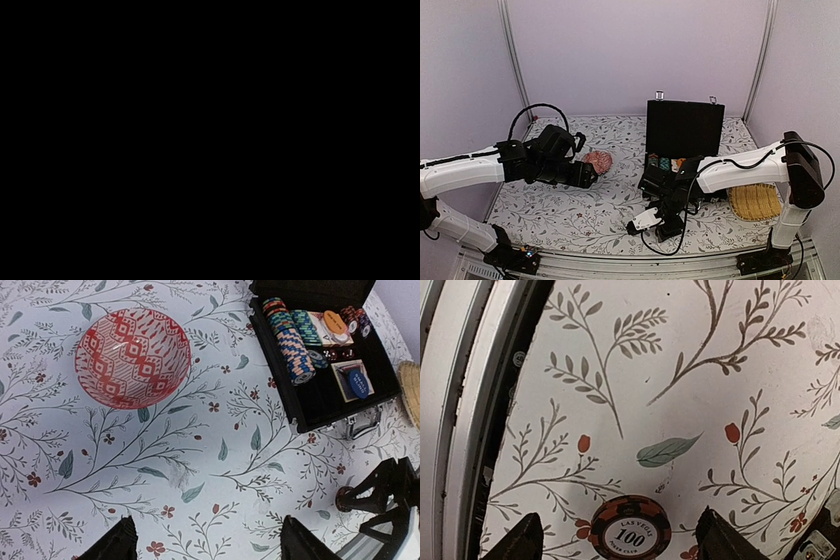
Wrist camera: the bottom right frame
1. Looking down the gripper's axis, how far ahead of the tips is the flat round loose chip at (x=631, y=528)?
About 13 mm along the axis.
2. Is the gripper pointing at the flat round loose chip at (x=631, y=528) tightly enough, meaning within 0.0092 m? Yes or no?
No.
